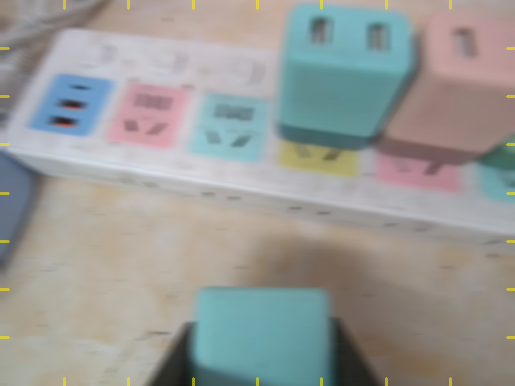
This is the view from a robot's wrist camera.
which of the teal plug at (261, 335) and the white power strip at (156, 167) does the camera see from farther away It's the white power strip.
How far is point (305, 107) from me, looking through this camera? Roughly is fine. It's 10 centimeters away.
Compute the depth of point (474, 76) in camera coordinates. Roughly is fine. The depth is 8 centimeters.
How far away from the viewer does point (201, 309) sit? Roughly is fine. It's 8 centimeters away.
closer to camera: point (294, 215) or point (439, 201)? Point (439, 201).
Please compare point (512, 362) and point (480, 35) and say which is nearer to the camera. Point (480, 35), I think.
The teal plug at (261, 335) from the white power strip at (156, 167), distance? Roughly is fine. Around 8 centimeters.
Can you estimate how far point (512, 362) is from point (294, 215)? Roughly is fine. Approximately 11 centimeters.
